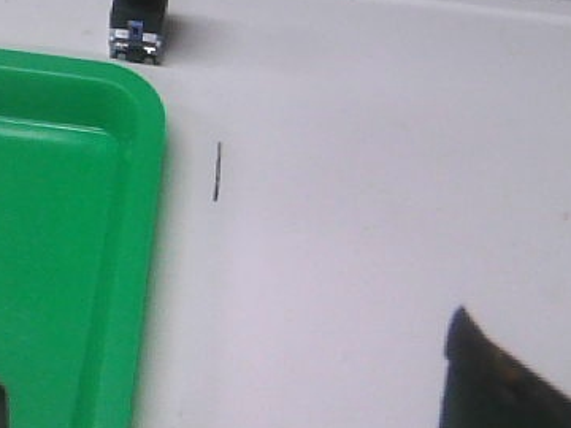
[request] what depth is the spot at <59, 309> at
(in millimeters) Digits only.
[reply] 348
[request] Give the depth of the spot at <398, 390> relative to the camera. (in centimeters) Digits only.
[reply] 36.3
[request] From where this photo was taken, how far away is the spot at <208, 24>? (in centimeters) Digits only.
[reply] 46.3
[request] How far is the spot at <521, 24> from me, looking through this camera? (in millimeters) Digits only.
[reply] 512
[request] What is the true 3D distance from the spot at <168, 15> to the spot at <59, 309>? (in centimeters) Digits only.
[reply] 20.2
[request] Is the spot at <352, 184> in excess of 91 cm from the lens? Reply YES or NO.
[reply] NO
